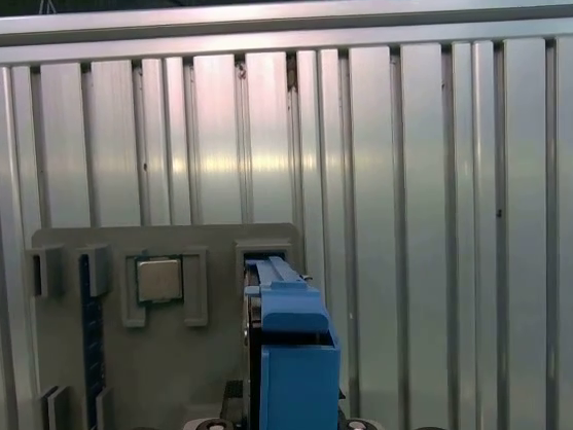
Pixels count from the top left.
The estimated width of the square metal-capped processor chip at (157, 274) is 3.2cm.
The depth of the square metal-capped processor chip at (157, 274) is 30.6cm.
